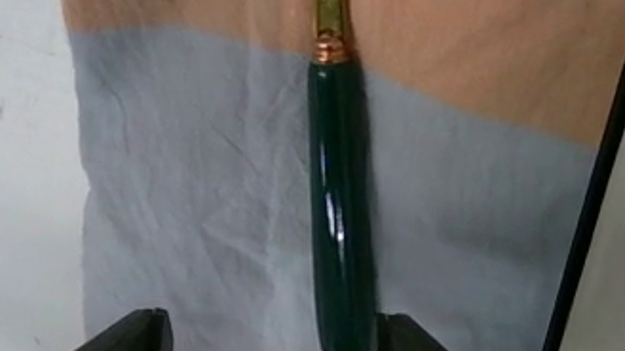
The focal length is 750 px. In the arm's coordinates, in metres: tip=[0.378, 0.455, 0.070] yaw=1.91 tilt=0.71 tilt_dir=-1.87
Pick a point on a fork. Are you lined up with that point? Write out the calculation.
Fork: pixel (339, 211)
Going straight down, the gripper lands at: (350, 266)
Offset right in the picture ~ -0.002 m
Offset up in the picture ~ 0.015 m
Picture right, in the arm's axes = (cos(yaw), sin(yaw)) = (cos(1.91), sin(1.91)) = (-0.333, 0.943)
Picture up, in the arm's axes = (-sin(yaw), cos(yaw)) = (-0.943, -0.333)
Move = offset right * picture right + offset up * picture up = -0.002 * (-0.333, 0.943) + 0.015 * (-0.943, -0.333) = (-0.013, -0.007) m
Target = tip + move = (0.378, 0.455) + (-0.013, -0.007) = (0.365, 0.448) m
Distance to move = sqrt((-0.013)**2 + (-0.007)**2) = 0.015 m
Lined up (within 0.02 m)? 0.015 < 0.02, so yes
